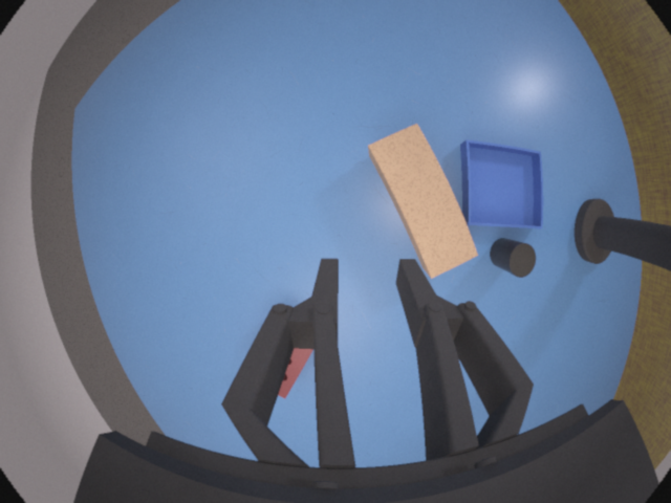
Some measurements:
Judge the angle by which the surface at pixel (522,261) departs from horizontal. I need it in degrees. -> 0°.
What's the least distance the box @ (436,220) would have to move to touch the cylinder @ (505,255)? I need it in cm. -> 3.5 cm.
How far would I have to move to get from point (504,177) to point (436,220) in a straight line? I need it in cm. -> 11.9 cm.
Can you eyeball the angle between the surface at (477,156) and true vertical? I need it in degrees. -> 90°.
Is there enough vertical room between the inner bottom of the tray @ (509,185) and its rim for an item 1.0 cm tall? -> Yes.
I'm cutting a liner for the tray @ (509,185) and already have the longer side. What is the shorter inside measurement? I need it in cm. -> 8.5 cm.
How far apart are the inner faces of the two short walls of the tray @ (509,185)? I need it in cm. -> 9.6 cm.
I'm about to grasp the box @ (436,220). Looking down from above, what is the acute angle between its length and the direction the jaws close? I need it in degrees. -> 63°.
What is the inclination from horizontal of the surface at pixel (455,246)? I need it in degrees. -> 0°.
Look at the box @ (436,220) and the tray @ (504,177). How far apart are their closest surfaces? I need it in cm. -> 1.0 cm.
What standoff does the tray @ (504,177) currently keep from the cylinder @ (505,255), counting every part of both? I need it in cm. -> 1.4 cm.
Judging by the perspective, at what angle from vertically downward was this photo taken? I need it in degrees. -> 13°.
